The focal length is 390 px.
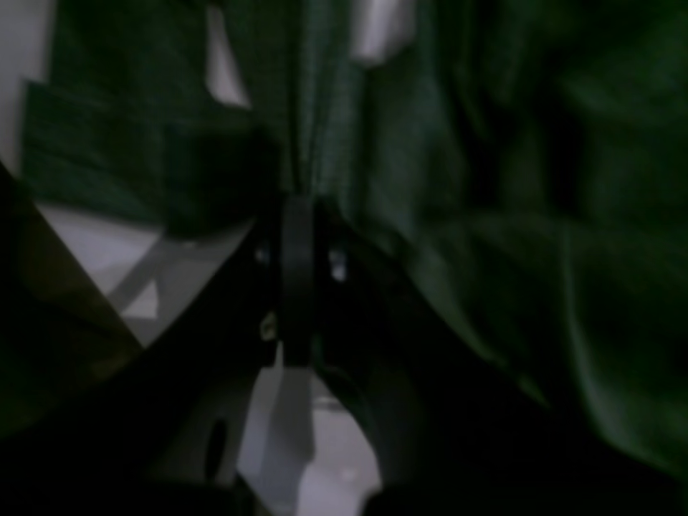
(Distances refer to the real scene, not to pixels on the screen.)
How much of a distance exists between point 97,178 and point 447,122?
11.4 centimetres

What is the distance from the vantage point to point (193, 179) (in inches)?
4.88

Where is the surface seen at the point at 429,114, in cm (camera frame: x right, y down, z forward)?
(2.5, -4.3, 12.1)

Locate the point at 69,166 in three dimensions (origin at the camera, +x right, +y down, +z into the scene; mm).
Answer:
(-92, -31, 123)

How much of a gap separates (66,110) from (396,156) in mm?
108

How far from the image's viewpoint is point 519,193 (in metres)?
0.13

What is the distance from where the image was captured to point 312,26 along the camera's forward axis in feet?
0.37

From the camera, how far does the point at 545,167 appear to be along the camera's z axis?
12.5 centimetres

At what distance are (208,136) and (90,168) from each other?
0.04 meters

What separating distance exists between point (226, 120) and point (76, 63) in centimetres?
5.3

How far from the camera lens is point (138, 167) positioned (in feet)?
0.41

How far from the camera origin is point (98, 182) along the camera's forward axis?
124 mm

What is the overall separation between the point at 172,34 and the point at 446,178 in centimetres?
9.7

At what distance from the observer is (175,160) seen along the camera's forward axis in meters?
0.12

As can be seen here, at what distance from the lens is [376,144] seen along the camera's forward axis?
122mm

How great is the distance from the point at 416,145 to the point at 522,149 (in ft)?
0.10

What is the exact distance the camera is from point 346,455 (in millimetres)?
144

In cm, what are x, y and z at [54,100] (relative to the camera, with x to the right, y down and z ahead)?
(-9.5, -5.2, 12.0)
